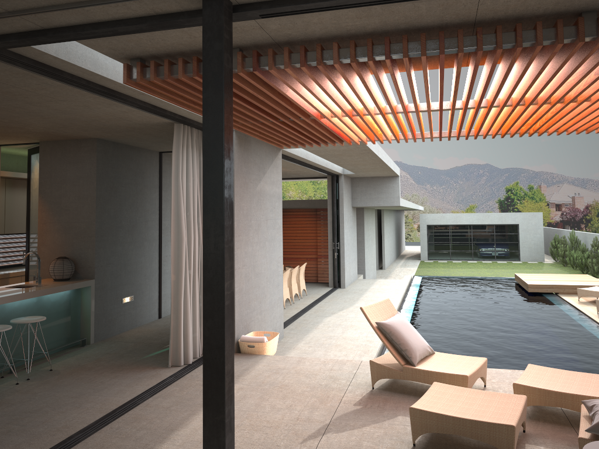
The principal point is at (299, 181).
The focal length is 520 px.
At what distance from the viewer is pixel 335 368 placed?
240 inches

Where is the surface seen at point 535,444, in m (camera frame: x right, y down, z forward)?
(1.84, 2.05, 4.02)

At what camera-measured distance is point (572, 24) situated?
10.6 ft

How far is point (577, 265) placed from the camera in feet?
80.3

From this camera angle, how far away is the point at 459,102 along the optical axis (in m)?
5.02

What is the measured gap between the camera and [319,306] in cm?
1196

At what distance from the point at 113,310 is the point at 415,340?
4.71 metres

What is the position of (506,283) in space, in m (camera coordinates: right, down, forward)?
(6.13, 3.05, 15.34)

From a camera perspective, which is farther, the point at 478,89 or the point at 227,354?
the point at 478,89

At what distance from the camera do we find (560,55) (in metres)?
3.44

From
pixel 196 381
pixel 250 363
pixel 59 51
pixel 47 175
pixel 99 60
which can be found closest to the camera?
pixel 59 51

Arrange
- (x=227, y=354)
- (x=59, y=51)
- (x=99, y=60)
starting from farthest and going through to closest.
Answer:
1. (x=99, y=60)
2. (x=59, y=51)
3. (x=227, y=354)

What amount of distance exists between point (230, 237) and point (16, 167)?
8.33 metres

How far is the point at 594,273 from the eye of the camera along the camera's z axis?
2112 cm

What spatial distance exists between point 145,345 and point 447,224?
25787 millimetres

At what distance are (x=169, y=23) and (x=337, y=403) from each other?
378 cm

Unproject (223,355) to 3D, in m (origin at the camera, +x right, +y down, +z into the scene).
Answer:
(-0.38, 0.88, 2.60)

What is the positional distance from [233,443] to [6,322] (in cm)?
465

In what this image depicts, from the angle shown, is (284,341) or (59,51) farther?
(284,341)

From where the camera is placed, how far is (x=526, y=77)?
4.12 m

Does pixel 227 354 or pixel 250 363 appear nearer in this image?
pixel 227 354

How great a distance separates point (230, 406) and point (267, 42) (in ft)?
7.43

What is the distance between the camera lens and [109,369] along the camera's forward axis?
239 inches
